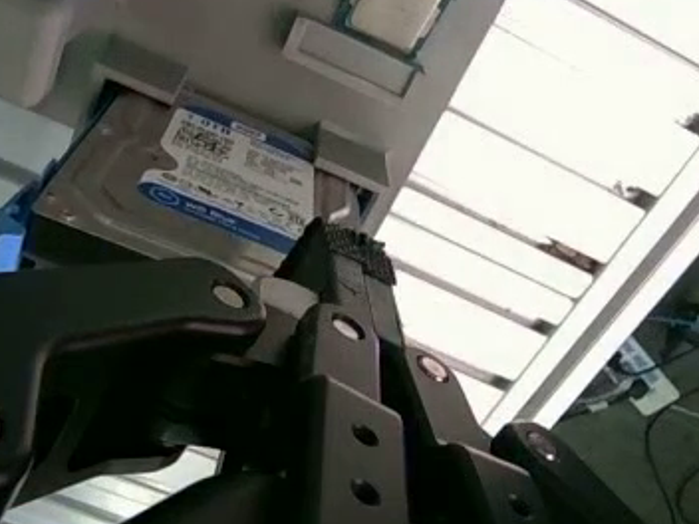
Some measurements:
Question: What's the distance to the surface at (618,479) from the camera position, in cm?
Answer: The surface at (618,479) sits about 156.4 centimeters away.

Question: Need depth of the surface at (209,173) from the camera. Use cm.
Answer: That's 27.4 centimeters.

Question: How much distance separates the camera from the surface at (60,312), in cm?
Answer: The camera is 8.9 centimeters from the surface at (60,312).

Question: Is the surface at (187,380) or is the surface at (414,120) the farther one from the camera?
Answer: The surface at (414,120) sits farther back.

